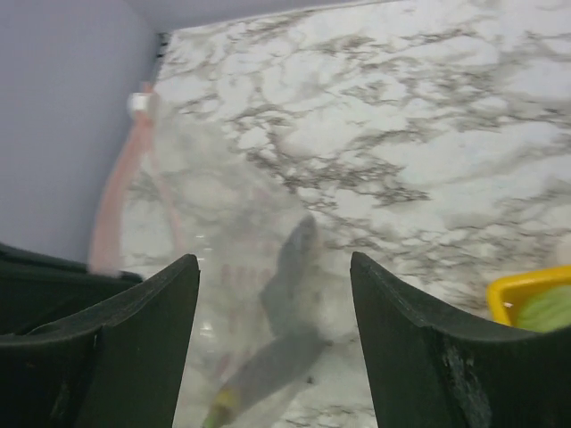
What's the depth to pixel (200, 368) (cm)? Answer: 49.9
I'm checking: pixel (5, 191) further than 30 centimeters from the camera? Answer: Yes.
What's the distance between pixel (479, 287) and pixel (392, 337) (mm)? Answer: 369
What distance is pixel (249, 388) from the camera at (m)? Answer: 0.466
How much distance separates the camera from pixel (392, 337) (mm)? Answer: 90
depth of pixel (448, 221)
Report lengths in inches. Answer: 17.1
